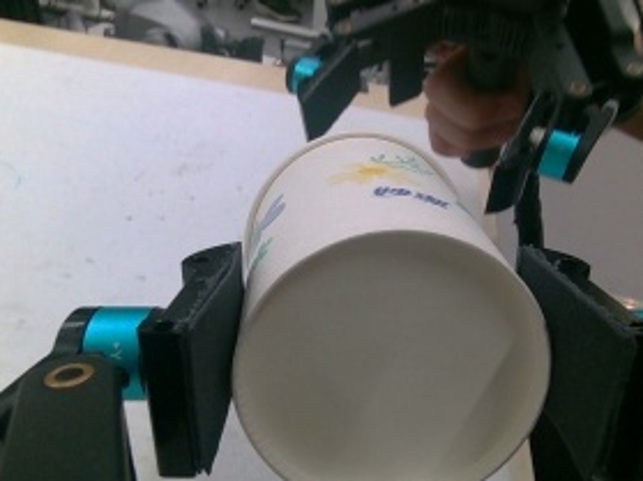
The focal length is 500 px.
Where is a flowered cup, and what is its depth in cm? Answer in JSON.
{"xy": [388, 346], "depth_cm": 8.3}
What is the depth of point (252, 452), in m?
0.202
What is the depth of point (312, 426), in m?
0.086
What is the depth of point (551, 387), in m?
0.089
